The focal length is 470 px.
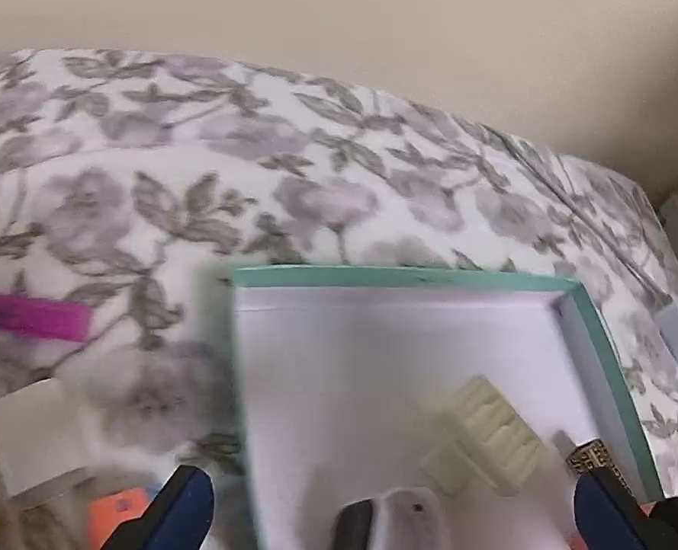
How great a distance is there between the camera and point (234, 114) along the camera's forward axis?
33.2 cm

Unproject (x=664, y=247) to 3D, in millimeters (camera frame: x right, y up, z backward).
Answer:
(361, 44, -436)

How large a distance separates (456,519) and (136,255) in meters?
0.22

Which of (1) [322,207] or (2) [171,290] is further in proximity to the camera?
(1) [322,207]

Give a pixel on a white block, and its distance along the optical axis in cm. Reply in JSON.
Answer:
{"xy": [35, 444], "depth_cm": 15.0}

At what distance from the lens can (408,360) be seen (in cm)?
24.8

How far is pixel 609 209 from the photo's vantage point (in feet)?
1.41

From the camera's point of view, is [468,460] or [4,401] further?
[468,460]

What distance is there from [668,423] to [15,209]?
0.48m

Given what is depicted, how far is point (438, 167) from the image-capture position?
1.202 feet

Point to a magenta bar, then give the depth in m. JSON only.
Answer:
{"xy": [24, 314], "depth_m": 0.194}

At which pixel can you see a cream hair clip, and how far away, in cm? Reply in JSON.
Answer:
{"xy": [489, 436], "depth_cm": 18.1}

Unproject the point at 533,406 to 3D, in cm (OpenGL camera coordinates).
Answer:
(11.4, -7.6, -25.2)

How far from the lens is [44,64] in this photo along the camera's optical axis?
321mm

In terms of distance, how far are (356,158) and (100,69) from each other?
0.762ft

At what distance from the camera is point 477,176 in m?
0.38

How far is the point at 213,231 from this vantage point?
266mm

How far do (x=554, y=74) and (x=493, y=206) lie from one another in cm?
18.7

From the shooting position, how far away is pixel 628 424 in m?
0.24

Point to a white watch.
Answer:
(386, 539)

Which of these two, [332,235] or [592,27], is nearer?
[332,235]

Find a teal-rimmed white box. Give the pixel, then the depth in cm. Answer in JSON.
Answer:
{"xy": [599, 337], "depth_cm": 27.2}
